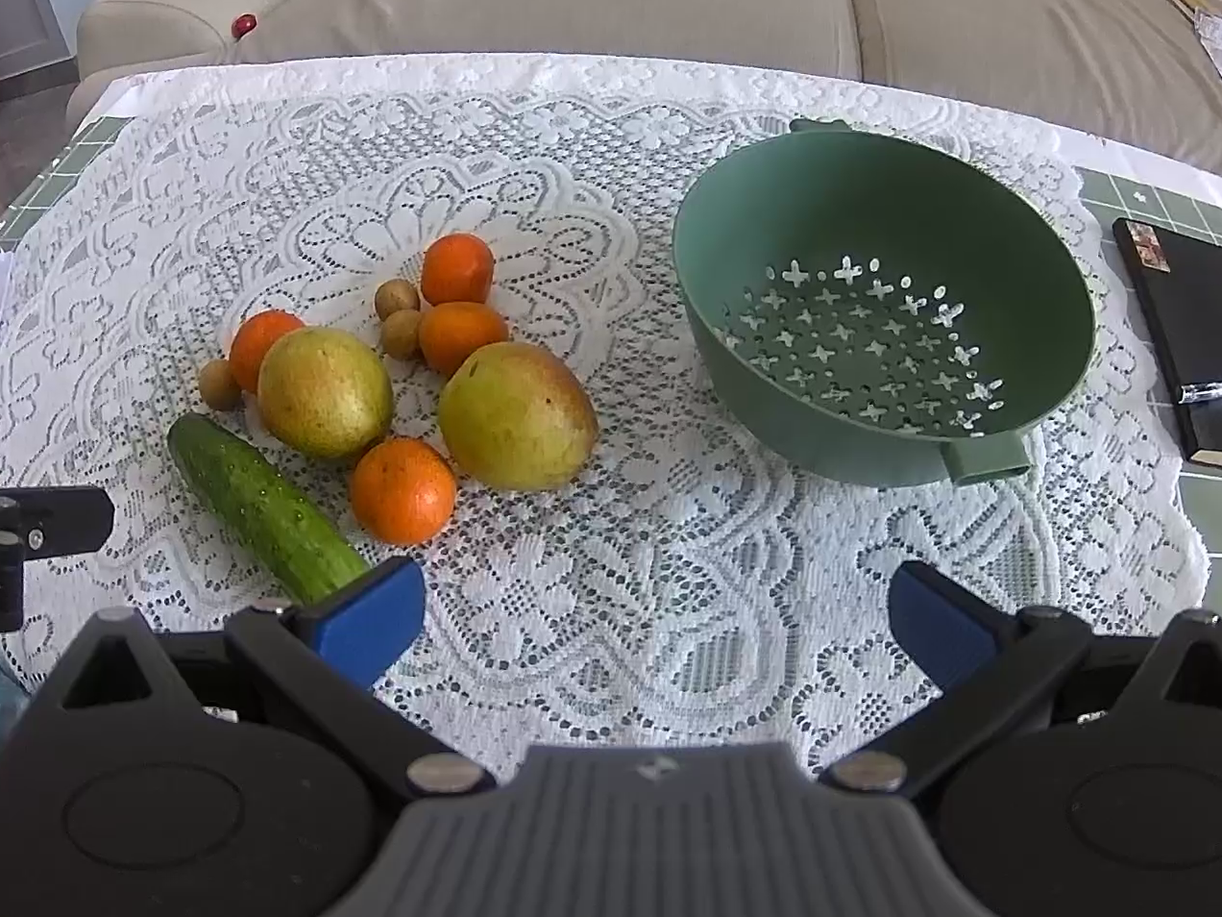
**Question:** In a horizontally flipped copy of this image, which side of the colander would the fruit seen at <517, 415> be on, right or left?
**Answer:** right

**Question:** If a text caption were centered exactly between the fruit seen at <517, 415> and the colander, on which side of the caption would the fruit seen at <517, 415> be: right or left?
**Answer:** left

